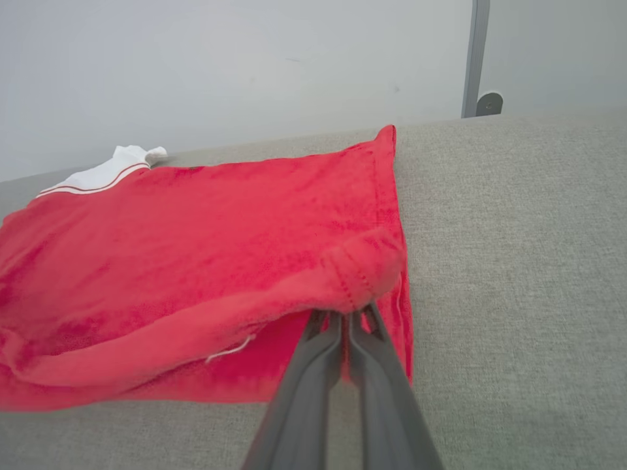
The distance from the camera to pixel (283, 122) is 0.576 metres.
Between pixel (257, 215) and pixel (94, 148), the one that lies farther from the camera is pixel (94, 148).
Of pixel (511, 324) and pixel (69, 258), the more distant from the viewpoint is pixel (69, 258).
Between pixel (528, 411) and pixel (289, 262), the nearer to the camera turns out to be pixel (528, 411).
A straight line from pixel (69, 258) to pixel (528, 411) would be 0.367 metres long.
The Euclidean distance from pixel (511, 324) to pixel (94, 148) measures 0.784 metres.
